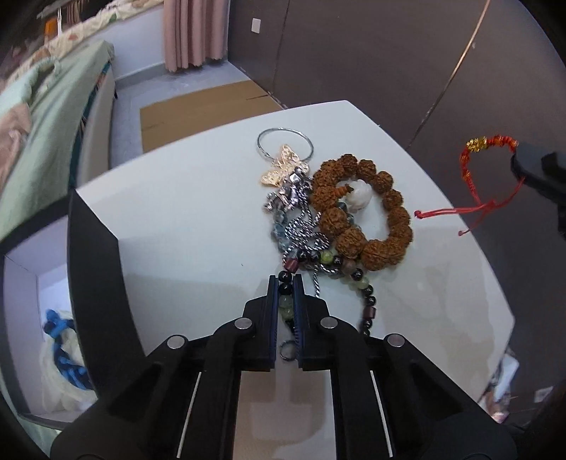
How far back is the point at (427, 126) relative to the point at (125, 330), as seen by the camera (cm)? Roughly is fine. Format: JSON
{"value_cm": 36}
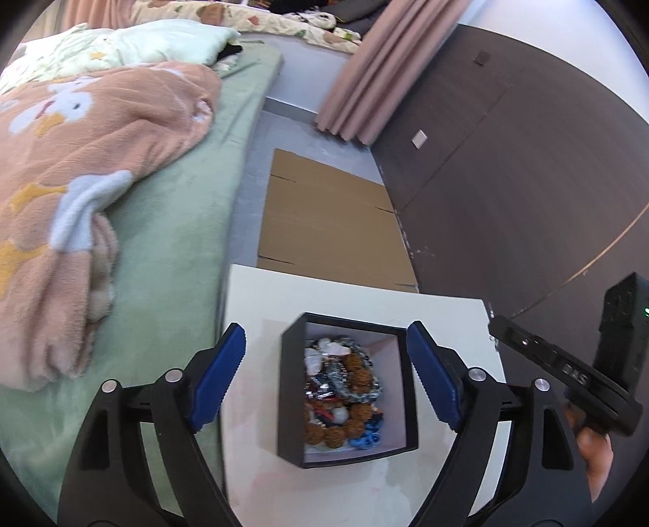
How far back is the point at (217, 99) relative to the point at (158, 274), as seen by the camera (cm)? Roughly is fine. Format: JSON
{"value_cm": 17}
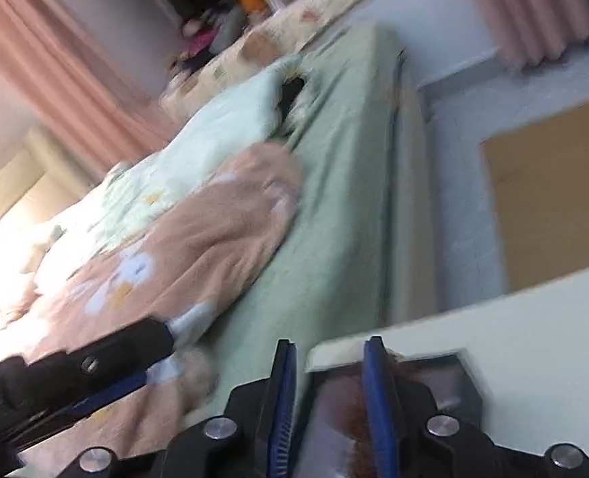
How far back is the point at (481, 376) relative to the point at (506, 441), as seen by the camera (cm)? Roughly is fine. Format: JSON
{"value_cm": 4}
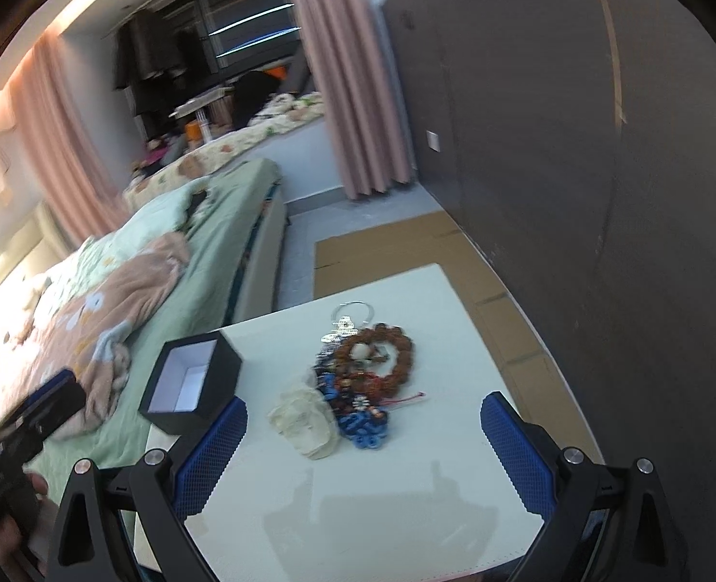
How far back is the point at (597, 304) relative to the point at (517, 469), as seen by the camera (cm)? Roughly is fine. Format: JSON
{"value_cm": 41}
